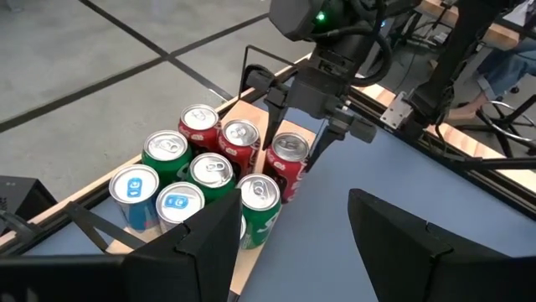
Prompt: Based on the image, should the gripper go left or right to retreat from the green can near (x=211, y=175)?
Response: Right.

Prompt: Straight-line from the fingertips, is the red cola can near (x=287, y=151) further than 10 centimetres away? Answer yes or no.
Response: Yes.

